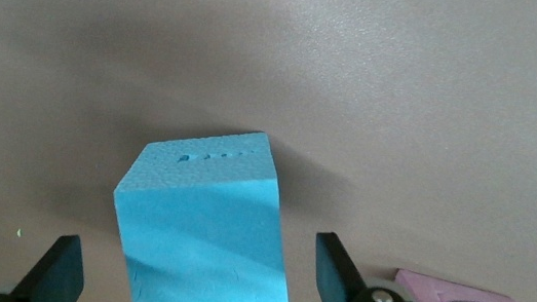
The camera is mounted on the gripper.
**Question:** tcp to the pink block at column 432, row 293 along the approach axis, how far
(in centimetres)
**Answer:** Looks like 2 cm.

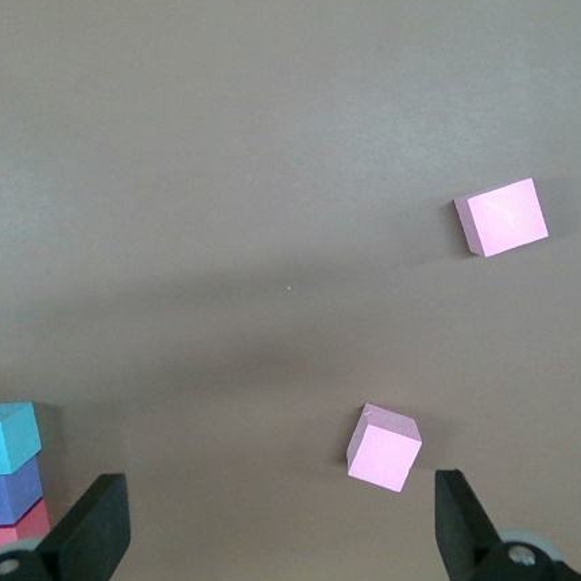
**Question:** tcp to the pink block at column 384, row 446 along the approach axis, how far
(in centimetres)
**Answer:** Looks like 36 cm.

